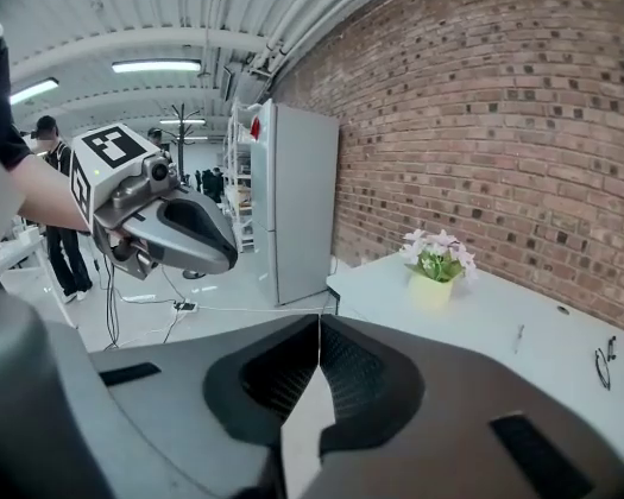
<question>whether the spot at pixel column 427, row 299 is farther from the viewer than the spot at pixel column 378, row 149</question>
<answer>no</answer>
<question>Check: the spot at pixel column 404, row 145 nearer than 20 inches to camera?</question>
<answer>no</answer>
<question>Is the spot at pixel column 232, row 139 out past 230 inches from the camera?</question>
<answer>no</answer>
